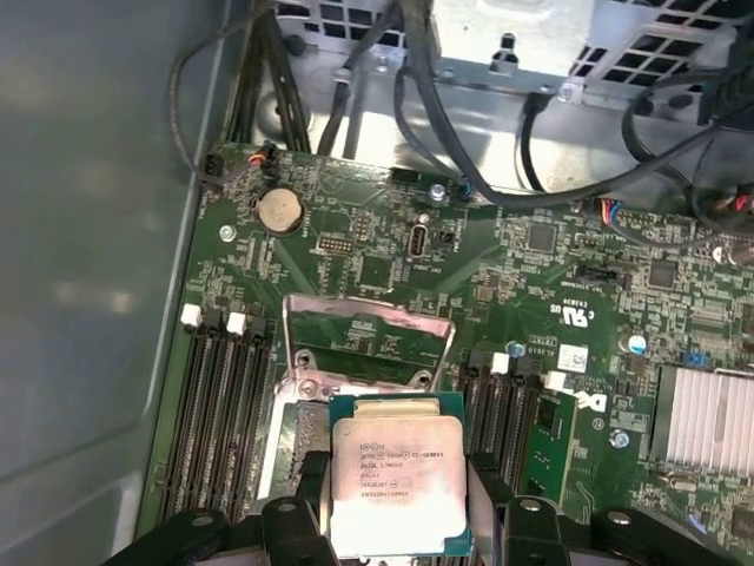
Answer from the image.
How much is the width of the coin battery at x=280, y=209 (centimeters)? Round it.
2cm

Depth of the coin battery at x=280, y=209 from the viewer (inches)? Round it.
8in

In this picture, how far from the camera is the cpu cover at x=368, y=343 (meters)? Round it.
0.22m

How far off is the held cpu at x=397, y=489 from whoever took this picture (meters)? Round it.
0.15m

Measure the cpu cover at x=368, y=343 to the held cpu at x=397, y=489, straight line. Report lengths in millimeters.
78mm

